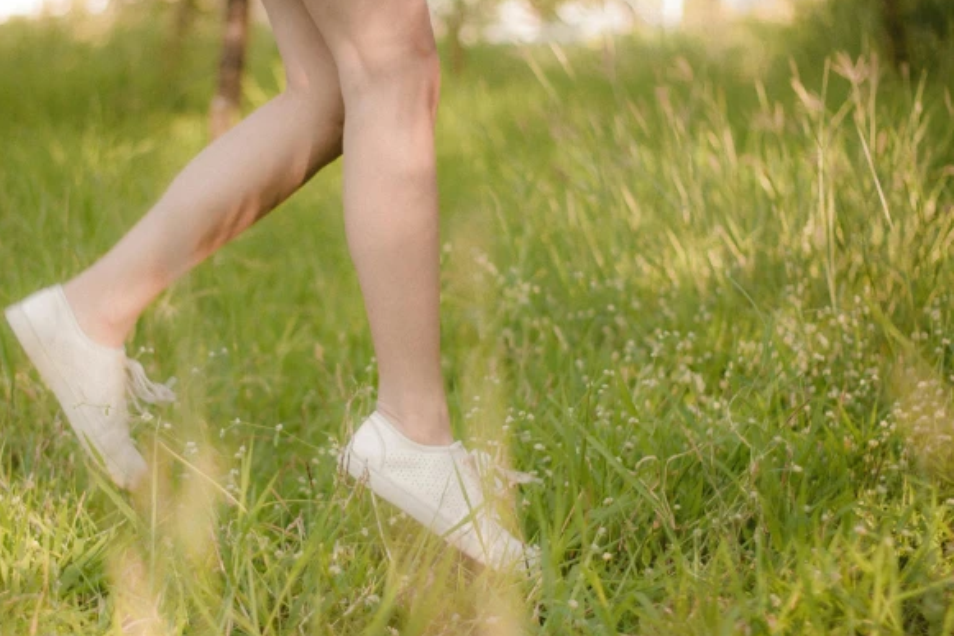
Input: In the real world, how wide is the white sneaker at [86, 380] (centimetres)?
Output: Just about 9.6 centimetres.
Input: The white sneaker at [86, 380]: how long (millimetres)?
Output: Roughly 251 millimetres at its longest.
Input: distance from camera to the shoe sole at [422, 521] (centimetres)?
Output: 178.0 centimetres from the camera.
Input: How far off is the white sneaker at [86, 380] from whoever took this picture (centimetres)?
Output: 193.3 centimetres or so.
